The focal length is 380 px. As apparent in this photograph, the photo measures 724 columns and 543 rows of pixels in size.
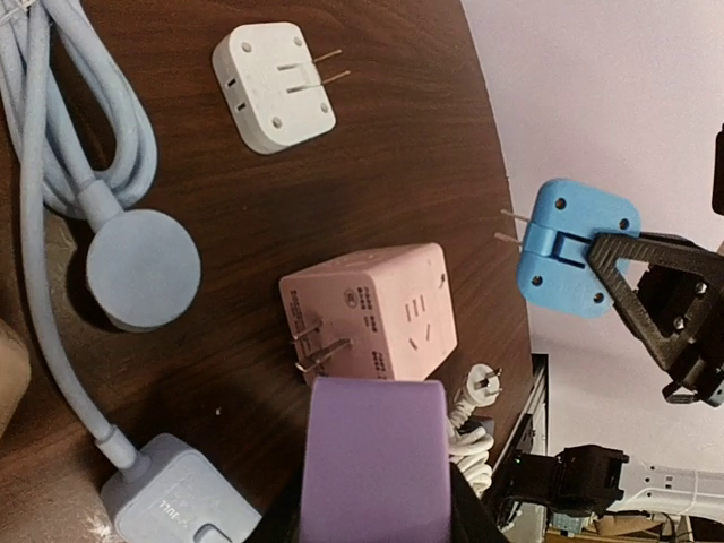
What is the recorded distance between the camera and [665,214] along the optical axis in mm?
404

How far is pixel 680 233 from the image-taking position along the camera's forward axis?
0.40 metres

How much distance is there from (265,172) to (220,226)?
3.8 centimetres

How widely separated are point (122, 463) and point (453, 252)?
29.3 cm

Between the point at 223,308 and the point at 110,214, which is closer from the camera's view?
the point at 110,214

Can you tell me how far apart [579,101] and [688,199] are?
0.20 m

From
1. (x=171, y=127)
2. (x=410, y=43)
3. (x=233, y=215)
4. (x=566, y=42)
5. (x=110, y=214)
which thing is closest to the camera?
(x=110, y=214)

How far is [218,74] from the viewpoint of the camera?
0.15 metres

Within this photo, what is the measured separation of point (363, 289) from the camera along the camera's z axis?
148 millimetres

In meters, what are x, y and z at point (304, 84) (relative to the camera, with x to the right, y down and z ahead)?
(-0.034, -0.101, 0.175)

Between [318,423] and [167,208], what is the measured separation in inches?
4.28

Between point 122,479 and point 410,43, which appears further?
point 410,43

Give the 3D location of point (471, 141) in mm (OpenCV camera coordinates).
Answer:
(107, -151, 380)

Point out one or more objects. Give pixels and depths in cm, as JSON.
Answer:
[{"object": "purple power strip", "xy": [379, 442], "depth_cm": 7.6}, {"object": "pink cube socket", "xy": [379, 311], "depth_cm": 14.7}, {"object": "white adapter", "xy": [274, 85], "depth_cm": 15.9}]

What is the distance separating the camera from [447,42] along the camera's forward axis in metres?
0.36

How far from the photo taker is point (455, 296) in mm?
330

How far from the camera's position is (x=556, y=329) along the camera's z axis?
0.57 meters

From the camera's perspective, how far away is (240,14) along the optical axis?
0.16m
